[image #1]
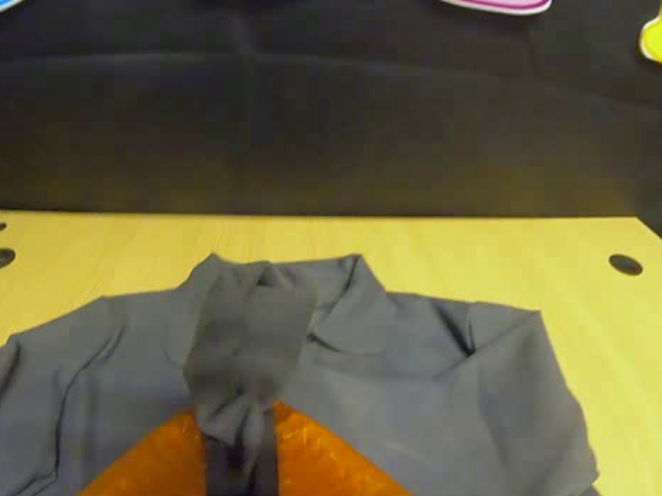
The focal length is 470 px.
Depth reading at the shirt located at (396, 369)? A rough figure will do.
38cm

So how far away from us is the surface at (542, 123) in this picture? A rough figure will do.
50cm

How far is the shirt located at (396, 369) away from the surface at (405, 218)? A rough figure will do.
29cm

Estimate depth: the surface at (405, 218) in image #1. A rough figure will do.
61cm

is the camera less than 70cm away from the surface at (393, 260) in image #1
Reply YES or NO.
YES

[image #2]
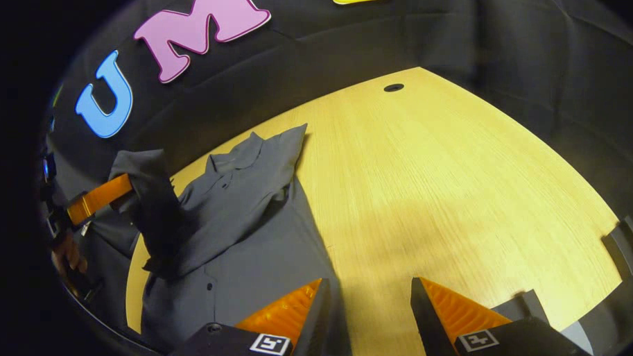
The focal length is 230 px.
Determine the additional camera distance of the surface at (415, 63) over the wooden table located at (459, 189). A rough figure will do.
34cm

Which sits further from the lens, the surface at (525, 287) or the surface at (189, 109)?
the surface at (189, 109)

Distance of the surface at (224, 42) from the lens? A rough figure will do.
44cm

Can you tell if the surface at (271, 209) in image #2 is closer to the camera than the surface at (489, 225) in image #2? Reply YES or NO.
NO

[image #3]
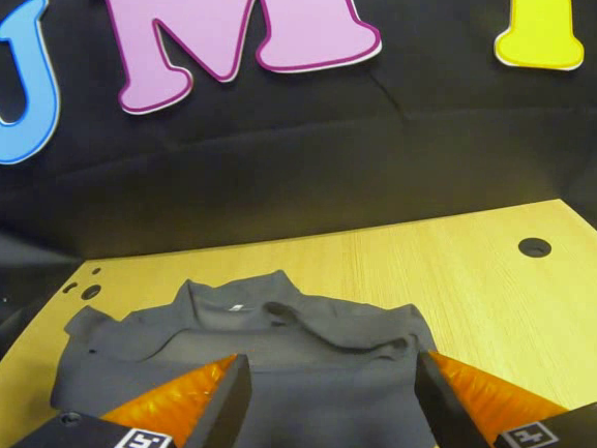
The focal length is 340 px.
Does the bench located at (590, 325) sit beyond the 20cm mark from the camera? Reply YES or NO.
YES

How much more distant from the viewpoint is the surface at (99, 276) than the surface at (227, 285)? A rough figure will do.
14cm

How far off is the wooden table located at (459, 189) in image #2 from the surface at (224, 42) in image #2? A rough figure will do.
63cm

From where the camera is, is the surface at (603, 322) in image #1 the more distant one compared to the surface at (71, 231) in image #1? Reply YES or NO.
NO

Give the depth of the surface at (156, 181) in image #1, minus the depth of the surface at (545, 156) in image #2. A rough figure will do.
34cm

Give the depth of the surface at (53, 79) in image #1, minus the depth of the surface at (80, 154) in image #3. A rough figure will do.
-7cm

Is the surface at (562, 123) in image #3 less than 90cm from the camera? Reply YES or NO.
YES

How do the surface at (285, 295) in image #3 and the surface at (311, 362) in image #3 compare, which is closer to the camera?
the surface at (311, 362) in image #3

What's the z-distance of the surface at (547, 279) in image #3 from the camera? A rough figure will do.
34cm

